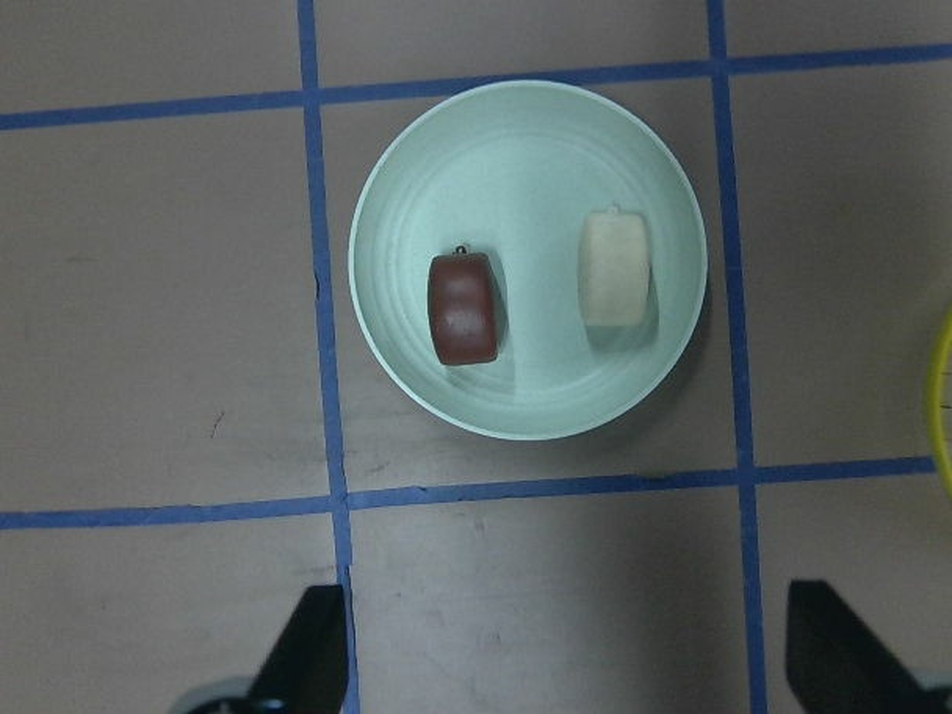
Getting the TCP in line with the plate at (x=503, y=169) takes 0.014 metres left and 0.129 metres up.
Only counting the approach direction, the plate is forward of the fingertip plane by 0.282 metres.
